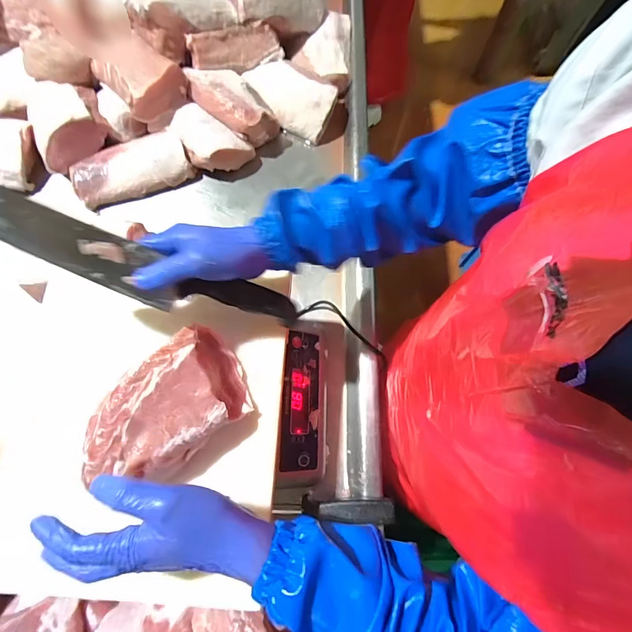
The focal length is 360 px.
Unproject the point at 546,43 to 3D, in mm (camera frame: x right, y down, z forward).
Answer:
(1028, -1216, 1620)

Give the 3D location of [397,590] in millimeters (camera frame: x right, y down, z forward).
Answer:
(60, 203, 269)

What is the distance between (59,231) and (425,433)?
36.6 centimetres

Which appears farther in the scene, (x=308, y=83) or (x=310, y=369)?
(x=308, y=83)

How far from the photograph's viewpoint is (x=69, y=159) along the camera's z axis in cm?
61.9

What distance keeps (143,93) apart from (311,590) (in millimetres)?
717

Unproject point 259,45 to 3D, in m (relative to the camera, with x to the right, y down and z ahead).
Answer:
(-0.106, -0.505, 0.680)

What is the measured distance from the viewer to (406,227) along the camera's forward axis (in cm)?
37.4

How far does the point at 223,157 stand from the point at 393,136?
4.482 ft

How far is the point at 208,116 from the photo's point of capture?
2.134 ft

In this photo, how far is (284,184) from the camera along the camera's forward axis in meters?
0.682

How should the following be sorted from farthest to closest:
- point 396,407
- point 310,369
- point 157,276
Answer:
point 310,369 → point 396,407 → point 157,276

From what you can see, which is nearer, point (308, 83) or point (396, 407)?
point (396, 407)

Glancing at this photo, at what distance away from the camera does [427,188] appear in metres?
0.358

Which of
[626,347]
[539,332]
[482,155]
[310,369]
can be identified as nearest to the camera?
[626,347]

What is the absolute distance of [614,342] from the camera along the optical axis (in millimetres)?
159

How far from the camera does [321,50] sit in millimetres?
698

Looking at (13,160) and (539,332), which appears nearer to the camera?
(539,332)

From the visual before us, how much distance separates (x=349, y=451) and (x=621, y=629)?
391 mm

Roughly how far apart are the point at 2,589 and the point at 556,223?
0.587 metres

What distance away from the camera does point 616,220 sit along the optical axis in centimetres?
16.8

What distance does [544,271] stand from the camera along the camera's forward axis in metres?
0.198

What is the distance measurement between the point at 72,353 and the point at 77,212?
289 mm
